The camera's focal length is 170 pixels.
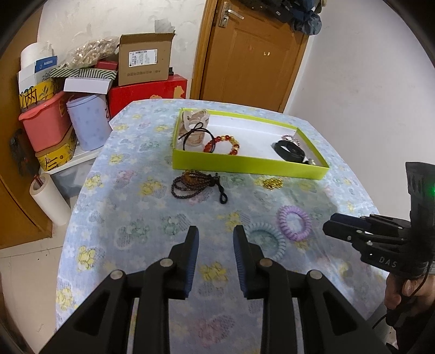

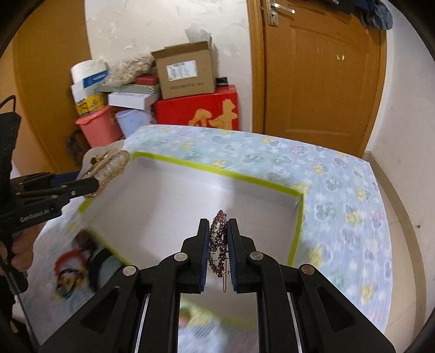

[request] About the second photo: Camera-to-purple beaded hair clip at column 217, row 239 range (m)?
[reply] 0.110
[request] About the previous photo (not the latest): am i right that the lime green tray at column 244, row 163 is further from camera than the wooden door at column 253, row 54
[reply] No
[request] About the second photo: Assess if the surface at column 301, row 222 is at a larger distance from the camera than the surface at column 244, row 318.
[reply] Yes
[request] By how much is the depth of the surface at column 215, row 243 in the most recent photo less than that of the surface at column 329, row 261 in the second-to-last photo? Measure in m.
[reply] 0.059
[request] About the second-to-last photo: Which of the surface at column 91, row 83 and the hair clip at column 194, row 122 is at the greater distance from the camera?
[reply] surface at column 91, row 83
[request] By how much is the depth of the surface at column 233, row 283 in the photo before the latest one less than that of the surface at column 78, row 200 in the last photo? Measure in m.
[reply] 0.105
